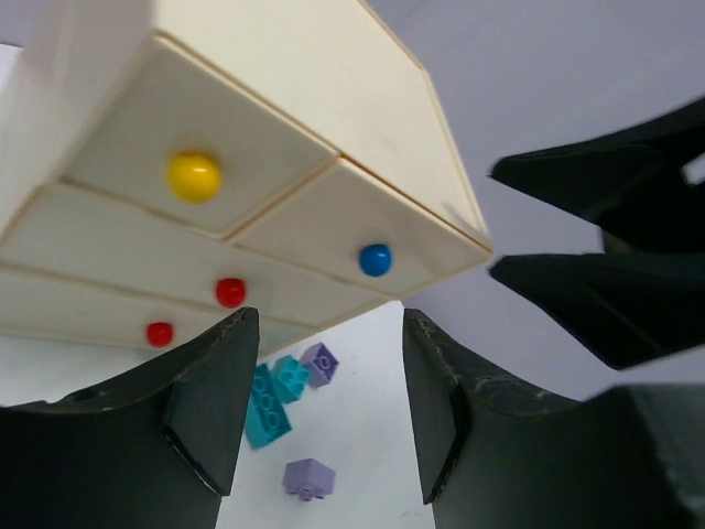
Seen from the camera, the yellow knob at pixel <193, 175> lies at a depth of 0.153 metres.
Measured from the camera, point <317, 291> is 0.278 metres away.
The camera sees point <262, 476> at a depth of 0.360 metres.
